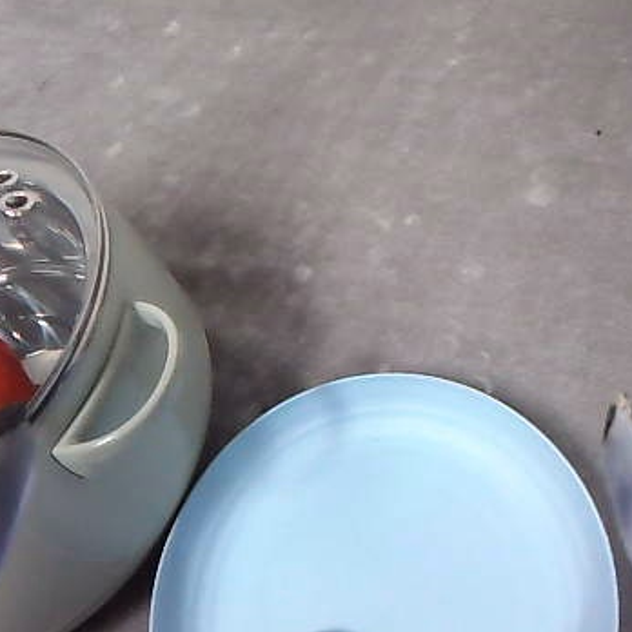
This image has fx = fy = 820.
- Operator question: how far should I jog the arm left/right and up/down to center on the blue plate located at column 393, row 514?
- right by 0.034 m; down by 0.175 m
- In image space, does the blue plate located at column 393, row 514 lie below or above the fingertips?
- below
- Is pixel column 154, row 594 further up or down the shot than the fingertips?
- down
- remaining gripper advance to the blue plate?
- approx. 0.201 m
